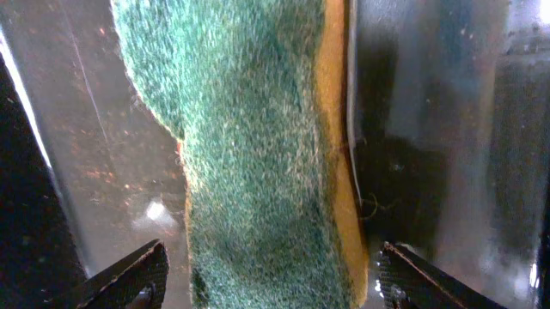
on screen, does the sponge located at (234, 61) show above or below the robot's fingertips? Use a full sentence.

The sponge located at (234, 61) appears above the robot's fingertips in the picture.

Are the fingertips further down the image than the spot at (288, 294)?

No.

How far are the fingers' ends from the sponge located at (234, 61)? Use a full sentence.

The separation between the fingertips and the sponge located at (234, 61) measures 6.4 centimetres.

